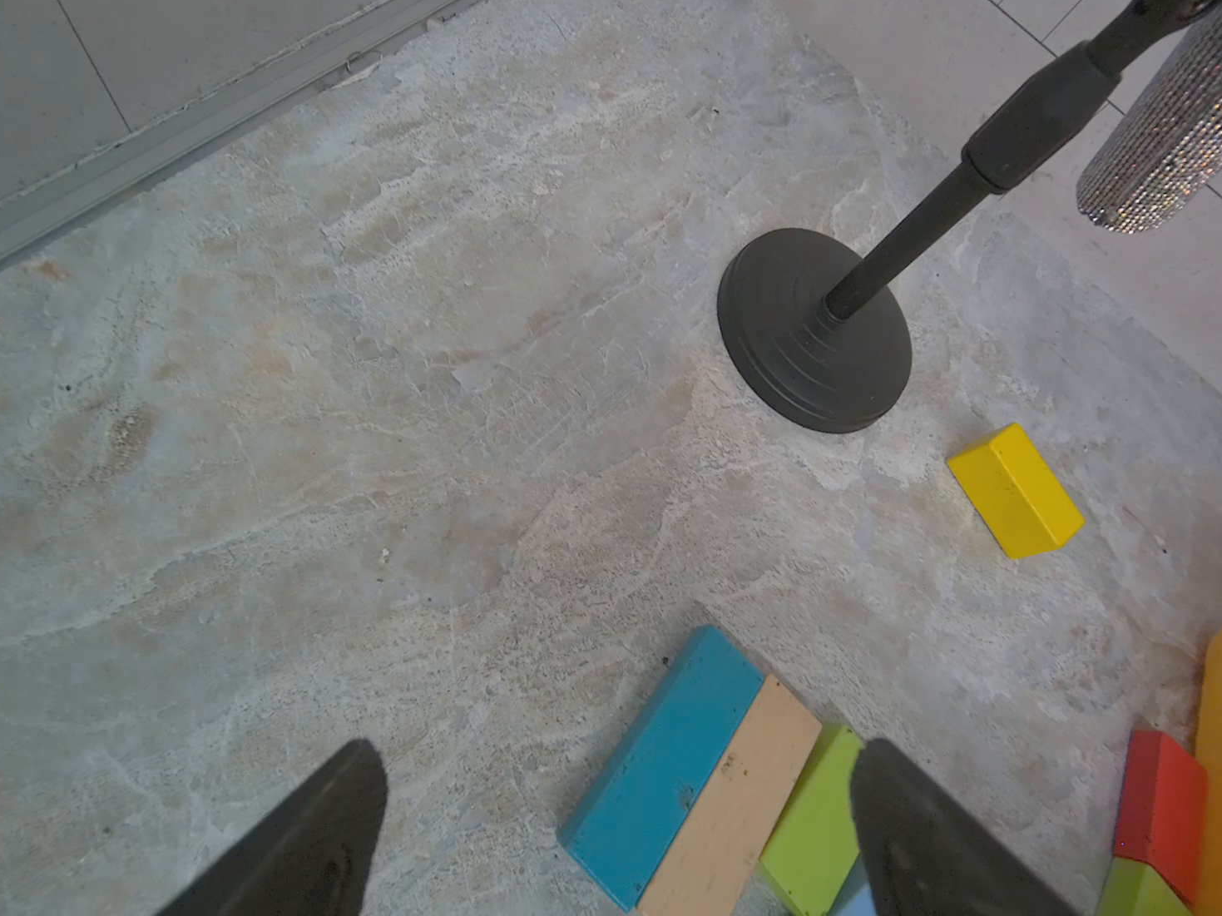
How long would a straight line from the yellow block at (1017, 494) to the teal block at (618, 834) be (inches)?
around 9.2 in
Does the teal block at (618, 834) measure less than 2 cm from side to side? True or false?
false
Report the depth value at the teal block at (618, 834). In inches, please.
around 7.1 in
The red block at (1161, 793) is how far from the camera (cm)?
around 25.2 cm
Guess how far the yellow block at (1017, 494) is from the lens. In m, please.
around 0.272 m
